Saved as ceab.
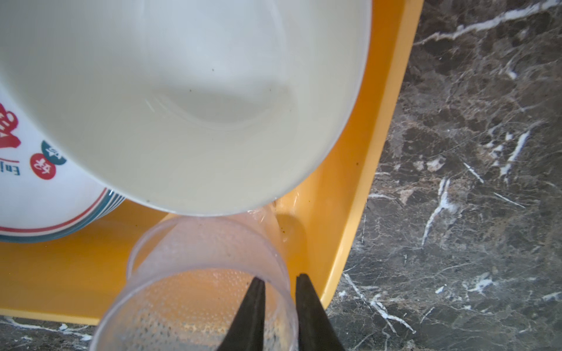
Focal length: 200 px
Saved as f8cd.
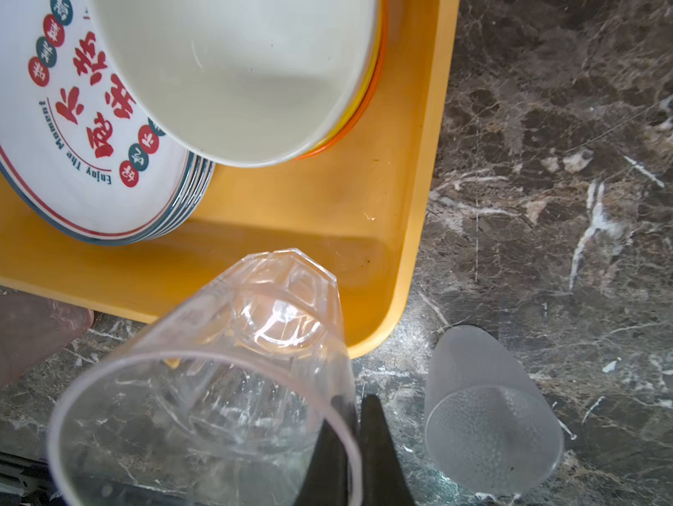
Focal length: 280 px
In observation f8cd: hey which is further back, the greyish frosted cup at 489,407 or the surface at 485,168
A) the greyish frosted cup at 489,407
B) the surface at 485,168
B

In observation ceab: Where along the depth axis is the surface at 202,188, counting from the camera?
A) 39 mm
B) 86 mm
B

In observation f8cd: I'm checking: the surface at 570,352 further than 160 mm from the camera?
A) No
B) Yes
B

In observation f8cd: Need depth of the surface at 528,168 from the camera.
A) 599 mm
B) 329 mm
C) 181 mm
C

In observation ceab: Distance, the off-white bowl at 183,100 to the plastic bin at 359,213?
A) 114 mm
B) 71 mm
A

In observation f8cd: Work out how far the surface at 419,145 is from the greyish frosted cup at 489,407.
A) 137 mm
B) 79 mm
A

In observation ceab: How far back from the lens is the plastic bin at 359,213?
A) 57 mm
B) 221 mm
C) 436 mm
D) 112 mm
D

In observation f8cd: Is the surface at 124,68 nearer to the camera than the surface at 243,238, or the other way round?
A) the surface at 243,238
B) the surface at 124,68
B

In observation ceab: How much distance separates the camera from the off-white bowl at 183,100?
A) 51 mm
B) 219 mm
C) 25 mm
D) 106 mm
D

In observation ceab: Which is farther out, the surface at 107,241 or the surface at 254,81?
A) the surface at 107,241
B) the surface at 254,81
A

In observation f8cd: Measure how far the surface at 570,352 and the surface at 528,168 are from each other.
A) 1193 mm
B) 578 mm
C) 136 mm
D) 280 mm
C

